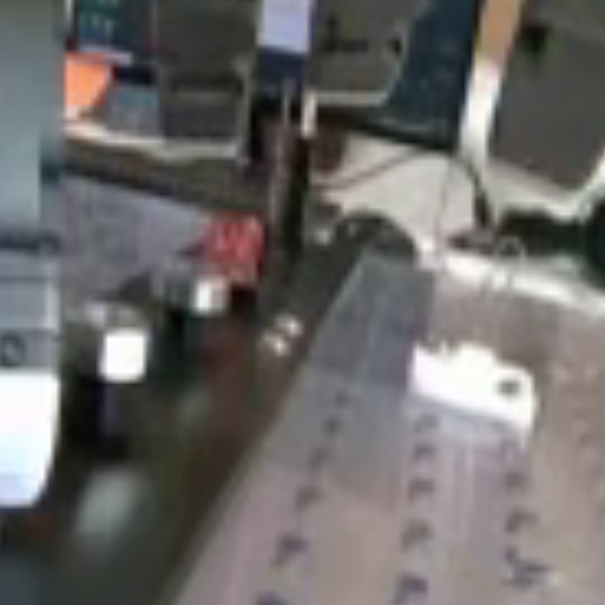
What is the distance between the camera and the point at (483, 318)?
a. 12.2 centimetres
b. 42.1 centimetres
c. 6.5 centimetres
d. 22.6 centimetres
b.
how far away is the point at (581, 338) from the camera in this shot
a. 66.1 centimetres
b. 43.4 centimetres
b.
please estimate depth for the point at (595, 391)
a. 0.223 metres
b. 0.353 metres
b.
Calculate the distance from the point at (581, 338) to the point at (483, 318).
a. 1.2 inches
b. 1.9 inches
b.
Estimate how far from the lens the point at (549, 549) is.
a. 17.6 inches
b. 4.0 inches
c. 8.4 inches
c.
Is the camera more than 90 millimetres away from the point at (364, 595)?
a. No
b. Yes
b.
